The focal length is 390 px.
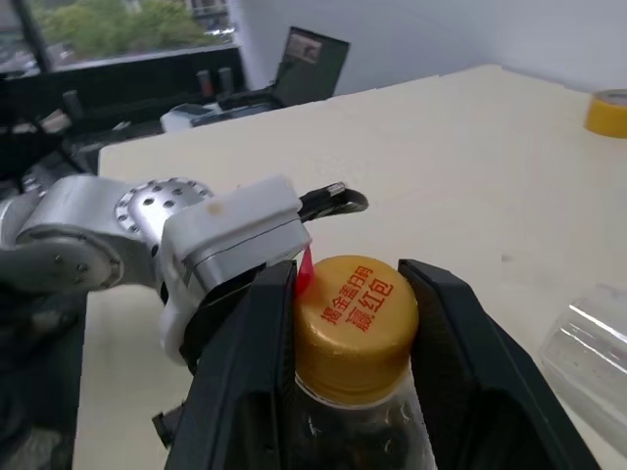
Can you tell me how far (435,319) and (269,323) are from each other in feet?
0.11

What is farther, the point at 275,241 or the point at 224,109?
the point at 224,109

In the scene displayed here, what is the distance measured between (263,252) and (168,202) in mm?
104

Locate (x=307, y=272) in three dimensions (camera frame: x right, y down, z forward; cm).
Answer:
(0.0, 0.9, 8.7)

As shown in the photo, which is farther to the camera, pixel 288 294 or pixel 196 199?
pixel 196 199

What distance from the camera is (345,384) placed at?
3.21 inches

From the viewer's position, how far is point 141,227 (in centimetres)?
20.1

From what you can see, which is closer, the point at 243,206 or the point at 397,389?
the point at 397,389

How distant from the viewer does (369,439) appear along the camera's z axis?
100 millimetres

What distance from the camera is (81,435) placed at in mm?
241

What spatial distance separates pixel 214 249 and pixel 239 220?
0.040ft

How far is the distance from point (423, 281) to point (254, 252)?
0.200 feet

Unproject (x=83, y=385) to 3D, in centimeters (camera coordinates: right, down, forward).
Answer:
(-15.6, 10.6, 26.9)

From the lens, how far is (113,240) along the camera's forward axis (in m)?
0.20

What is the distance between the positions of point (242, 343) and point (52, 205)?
18.9cm

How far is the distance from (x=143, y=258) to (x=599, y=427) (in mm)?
272

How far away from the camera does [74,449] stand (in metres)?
0.23

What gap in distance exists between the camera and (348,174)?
48.5 centimetres

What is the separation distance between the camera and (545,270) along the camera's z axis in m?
0.33

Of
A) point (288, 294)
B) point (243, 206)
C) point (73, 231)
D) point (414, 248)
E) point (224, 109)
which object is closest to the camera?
point (288, 294)

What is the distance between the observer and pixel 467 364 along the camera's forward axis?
64 mm

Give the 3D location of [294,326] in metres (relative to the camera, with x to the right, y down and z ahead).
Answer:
(-0.003, 0.020, 0.083)

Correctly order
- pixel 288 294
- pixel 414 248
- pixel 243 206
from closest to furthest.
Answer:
pixel 288 294
pixel 243 206
pixel 414 248
